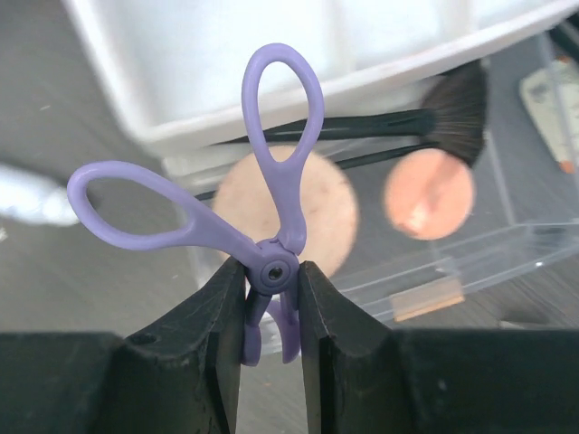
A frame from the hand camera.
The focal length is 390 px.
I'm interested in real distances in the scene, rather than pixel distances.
Euclidean distance the spot at pixel 406,66 to the spot at pixel 457,162 = 101 mm
viewer distance to the spot at pixel 457,162 = 254 mm
which farther the spot at pixel 385,247 or the spot at pixel 245,326 = The spot at pixel 385,247
depth reading for the spot at pixel 406,66 = 176 mm
the spot at pixel 365,69 depth (from camera) = 175 mm
